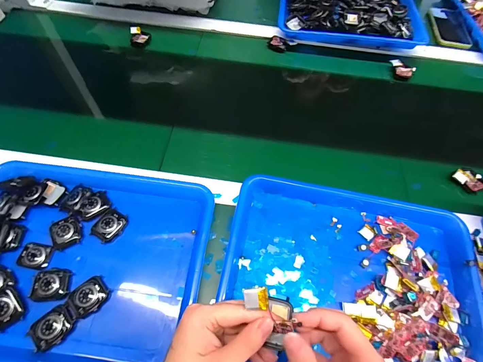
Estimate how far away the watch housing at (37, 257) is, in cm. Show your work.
Edge pixels: (20, 253), (50, 260)
Real span ≈ 4.1 cm
Span in the image = √((50 - 20)² + (260 - 253)²) = 31 px
Focal length ≈ 270 px
Distance = focal length × real span / span in the image = 270 × 4.1 / 31 = 35.7 cm
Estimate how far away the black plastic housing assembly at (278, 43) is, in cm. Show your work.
Edge pixels: (267, 44), (287, 44)
Real span ≈ 4.7 cm
Span in the image = 287 - 267 = 20 px
Distance = focal length × real span / span in the image = 270 × 4.7 / 20 = 63.5 cm
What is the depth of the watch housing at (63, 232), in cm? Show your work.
Edge pixels: (51, 239), (81, 226)
Real span ≈ 4.7 cm
Span in the image = √((81 - 51)² + (239 - 226)²) = 33 px
Distance = focal length × real span / span in the image = 270 × 4.7 / 33 = 38.5 cm
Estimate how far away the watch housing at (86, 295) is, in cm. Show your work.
Edge pixels: (73, 312), (109, 288)
Real span ≈ 5.4 cm
Span in the image = √((109 - 73)² + (312 - 288)²) = 43 px
Distance = focal length × real span / span in the image = 270 × 5.4 / 43 = 33.9 cm
